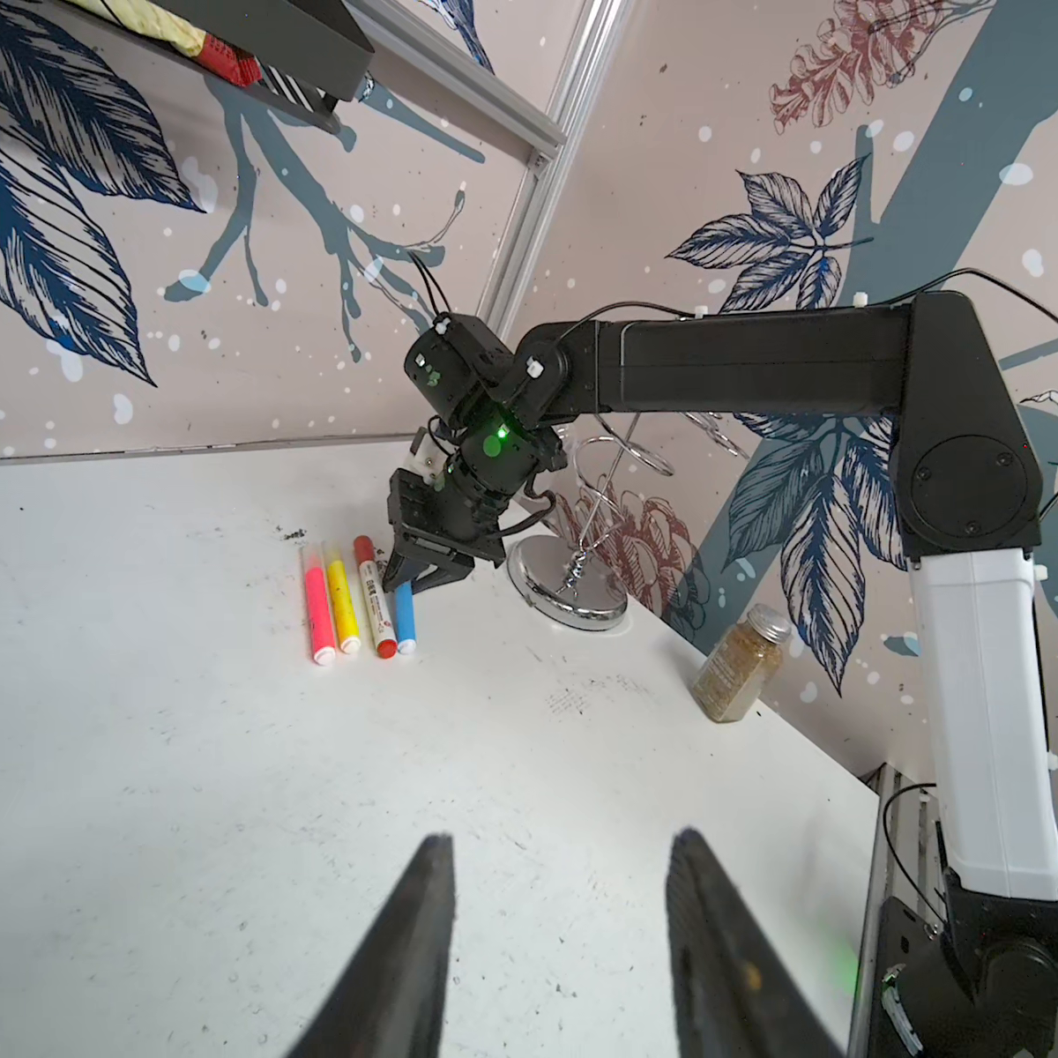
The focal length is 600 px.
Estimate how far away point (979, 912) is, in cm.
33.8
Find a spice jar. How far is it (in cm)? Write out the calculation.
Pixel: (747, 655)
Edge pixels: (706, 714), (778, 612)
Span in the image = sqrt((778 - 706)**2 + (714 - 612)**2) = 125 px
True span ~ 12.2 cm
Depth = focal length * true span / span in the image = 600 * 12.2 / 125 = 58.6 cm
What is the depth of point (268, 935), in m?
0.30
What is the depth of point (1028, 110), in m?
0.53
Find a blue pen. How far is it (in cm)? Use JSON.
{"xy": [406, 589], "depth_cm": 52.5}
